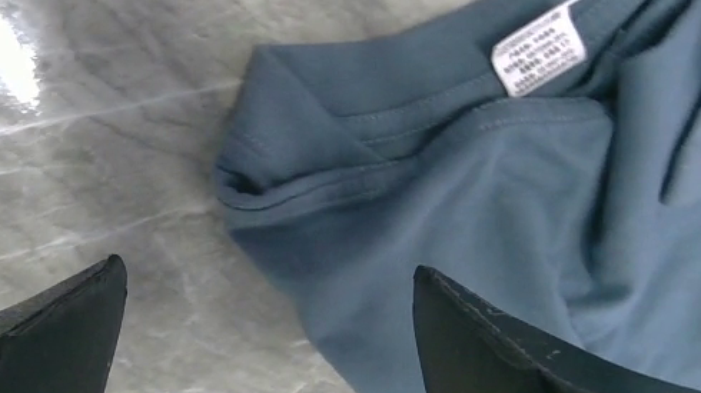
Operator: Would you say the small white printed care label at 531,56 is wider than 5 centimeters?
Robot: No.
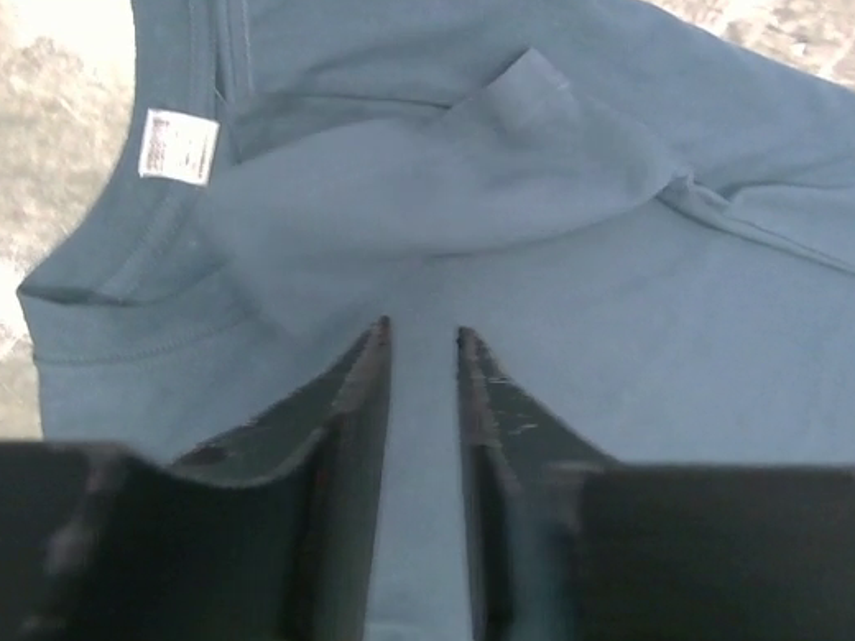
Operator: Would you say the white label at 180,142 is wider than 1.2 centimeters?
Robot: Yes.
